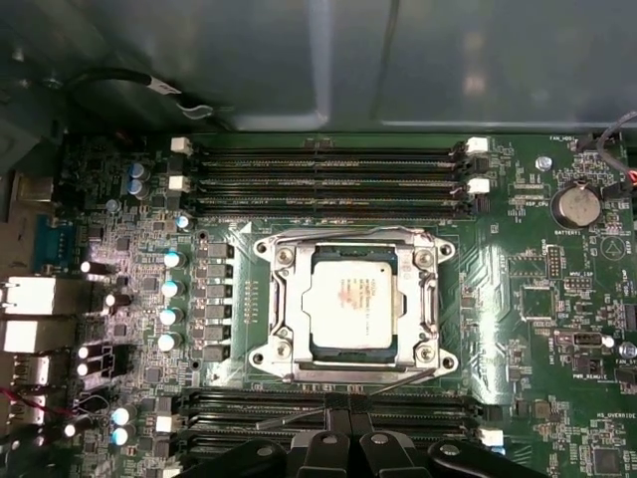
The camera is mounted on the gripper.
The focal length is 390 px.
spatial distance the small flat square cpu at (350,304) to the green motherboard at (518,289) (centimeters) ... 8.5
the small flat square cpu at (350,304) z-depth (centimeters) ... 19.2
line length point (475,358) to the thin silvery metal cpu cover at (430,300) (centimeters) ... 3.7
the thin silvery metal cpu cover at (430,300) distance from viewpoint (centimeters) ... 19.2
